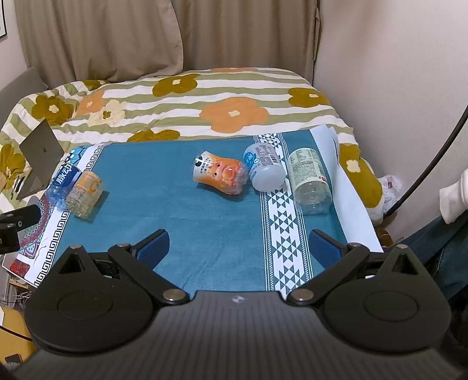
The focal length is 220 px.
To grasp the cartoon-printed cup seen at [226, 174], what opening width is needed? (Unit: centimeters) 5.2 cm
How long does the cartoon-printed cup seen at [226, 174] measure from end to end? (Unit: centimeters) Around 9.4 cm, longest side.
